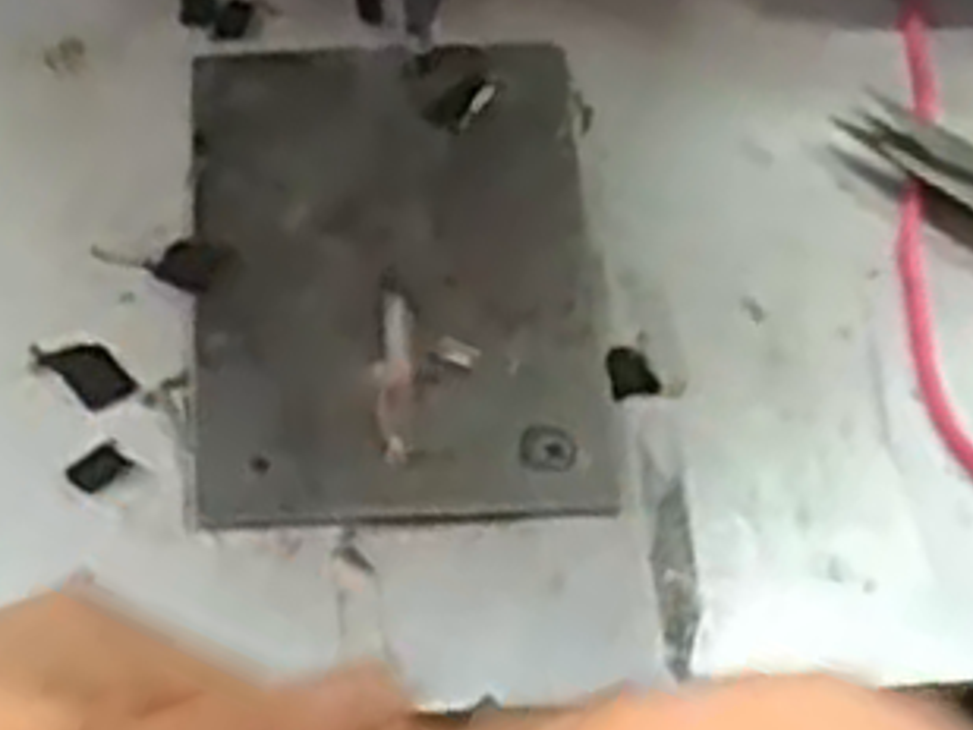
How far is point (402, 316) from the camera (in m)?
0.461
